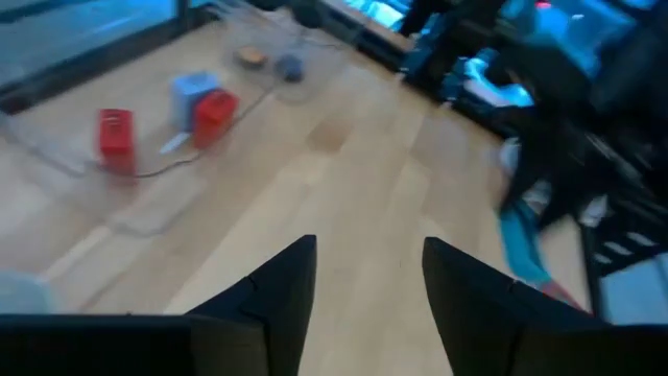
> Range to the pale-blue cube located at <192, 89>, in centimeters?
36.1 centimeters
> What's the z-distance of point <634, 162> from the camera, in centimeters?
23.5 centimeters
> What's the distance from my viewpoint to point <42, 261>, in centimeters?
26.9 centimeters
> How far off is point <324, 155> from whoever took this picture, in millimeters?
463 millimeters
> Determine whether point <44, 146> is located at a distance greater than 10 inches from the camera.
yep
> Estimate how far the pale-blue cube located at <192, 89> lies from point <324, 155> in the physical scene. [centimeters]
18.1 centimeters
